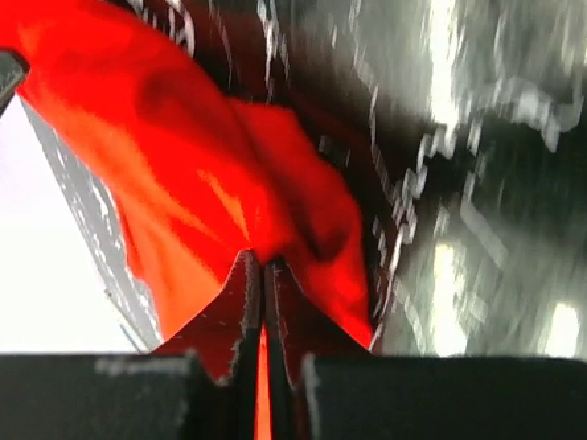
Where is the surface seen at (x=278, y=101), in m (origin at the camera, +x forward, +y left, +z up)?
(0.174, 0.005, 0.040)

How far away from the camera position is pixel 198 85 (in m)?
0.18

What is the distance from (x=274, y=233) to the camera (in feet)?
0.48

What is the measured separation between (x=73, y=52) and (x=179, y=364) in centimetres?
20.9

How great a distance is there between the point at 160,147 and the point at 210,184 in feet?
0.07

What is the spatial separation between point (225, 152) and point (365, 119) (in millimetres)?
45

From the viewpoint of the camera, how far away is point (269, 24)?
15.7 cm

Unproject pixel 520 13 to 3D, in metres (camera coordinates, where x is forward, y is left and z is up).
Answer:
(0.096, -0.042, 0.038)

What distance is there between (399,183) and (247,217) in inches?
1.74

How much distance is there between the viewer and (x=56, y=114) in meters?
0.21

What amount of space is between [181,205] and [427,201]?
0.238 feet

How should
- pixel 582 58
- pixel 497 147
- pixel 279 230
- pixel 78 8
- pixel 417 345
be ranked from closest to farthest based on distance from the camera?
pixel 582 58, pixel 497 147, pixel 279 230, pixel 417 345, pixel 78 8

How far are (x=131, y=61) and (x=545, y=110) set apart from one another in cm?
14.8

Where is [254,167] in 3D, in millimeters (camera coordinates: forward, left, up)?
(158, 12, 16)

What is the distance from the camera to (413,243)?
15.4cm

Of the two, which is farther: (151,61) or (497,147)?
(151,61)

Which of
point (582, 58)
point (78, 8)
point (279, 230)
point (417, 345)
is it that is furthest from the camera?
point (78, 8)

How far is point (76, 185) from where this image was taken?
1.970 feet

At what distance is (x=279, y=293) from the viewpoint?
0.354 ft

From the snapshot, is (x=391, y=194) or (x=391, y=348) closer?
(x=391, y=194)

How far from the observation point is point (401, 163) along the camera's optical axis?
14.1cm

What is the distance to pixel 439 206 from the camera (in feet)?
0.45

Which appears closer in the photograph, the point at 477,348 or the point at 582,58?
the point at 582,58
